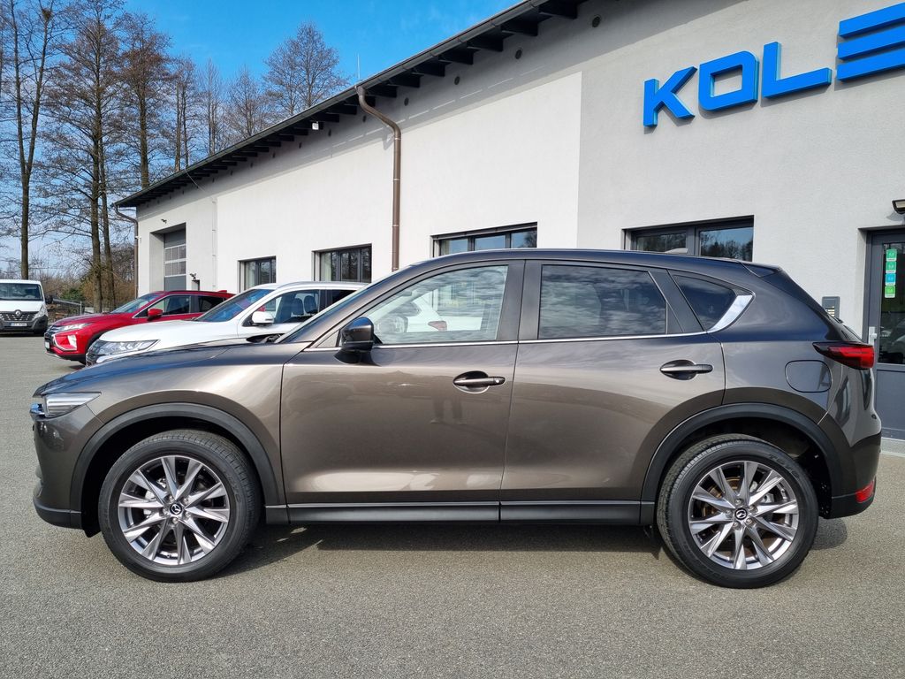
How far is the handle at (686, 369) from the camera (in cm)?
323.4
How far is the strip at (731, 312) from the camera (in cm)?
333.0
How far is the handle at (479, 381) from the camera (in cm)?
320.2
